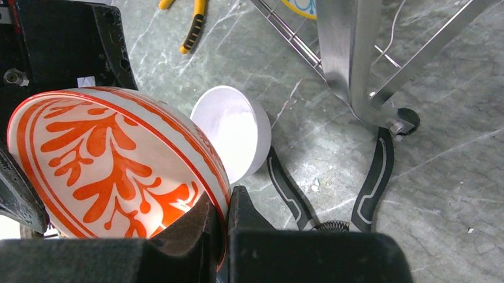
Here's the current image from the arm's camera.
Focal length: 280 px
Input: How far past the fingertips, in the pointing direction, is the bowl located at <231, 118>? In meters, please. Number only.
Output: 0.179
